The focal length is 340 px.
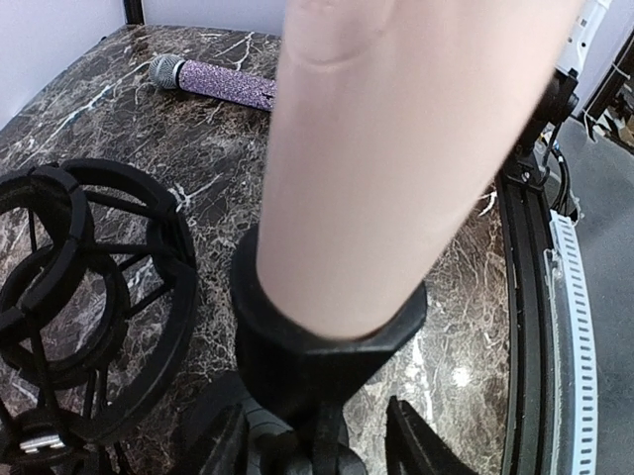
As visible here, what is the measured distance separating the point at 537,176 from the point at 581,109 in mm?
354

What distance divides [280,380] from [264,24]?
0.682 m

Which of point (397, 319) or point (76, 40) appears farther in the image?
point (76, 40)

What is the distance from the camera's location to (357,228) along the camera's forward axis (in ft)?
0.130

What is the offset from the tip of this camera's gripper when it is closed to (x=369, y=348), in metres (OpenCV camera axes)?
(0.008, -0.034, -0.034)

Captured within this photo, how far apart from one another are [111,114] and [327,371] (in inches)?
17.78

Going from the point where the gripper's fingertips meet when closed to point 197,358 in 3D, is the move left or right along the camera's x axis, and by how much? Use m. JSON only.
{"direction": "left", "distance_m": 0.086}

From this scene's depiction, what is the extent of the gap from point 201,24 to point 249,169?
1.583ft

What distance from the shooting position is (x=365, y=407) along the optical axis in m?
0.229

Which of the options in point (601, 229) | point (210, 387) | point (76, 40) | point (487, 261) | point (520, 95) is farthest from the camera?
point (76, 40)

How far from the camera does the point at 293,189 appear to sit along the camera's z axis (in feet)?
0.131

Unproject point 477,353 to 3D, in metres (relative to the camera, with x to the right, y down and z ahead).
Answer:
(0.147, 0.100, 0.259)

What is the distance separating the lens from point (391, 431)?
3.35 inches

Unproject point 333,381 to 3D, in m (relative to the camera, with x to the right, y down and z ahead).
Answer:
(0.005, 0.029, 0.065)

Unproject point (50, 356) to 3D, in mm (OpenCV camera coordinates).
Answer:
(-215, 98, 213)

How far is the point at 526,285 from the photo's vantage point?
11.87 inches

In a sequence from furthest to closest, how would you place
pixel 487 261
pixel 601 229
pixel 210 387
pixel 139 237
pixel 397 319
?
pixel 601 229
pixel 487 261
pixel 139 237
pixel 210 387
pixel 397 319

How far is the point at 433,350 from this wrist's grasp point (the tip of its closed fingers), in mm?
197

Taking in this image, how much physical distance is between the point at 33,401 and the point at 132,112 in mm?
352

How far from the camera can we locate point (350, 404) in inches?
9.04

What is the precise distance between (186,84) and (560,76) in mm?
465

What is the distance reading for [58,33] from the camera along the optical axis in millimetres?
413

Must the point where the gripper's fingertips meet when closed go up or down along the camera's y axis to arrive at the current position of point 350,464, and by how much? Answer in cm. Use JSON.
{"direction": "down", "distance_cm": 2.6}

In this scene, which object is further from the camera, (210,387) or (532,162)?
(532,162)

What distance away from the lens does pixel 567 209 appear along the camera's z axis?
1.226 feet

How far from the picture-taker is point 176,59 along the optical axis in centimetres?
37.7

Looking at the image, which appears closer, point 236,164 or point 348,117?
point 348,117
